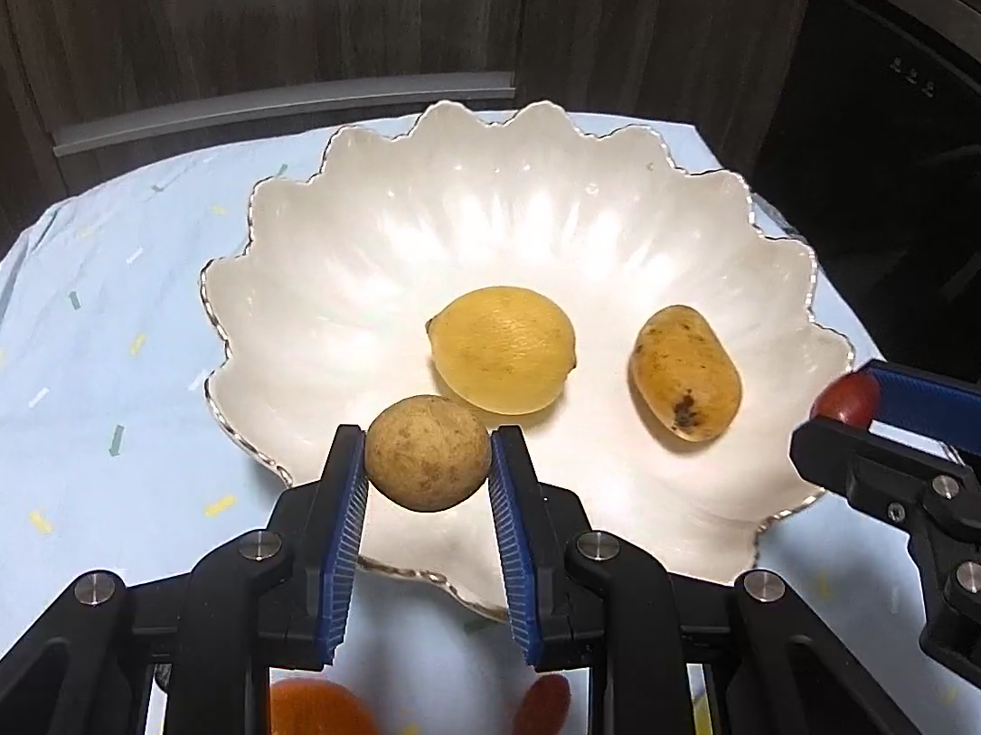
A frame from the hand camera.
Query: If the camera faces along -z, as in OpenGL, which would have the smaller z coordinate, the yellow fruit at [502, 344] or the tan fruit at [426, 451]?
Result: the yellow fruit
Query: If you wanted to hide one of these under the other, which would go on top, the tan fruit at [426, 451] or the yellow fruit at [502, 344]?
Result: the yellow fruit
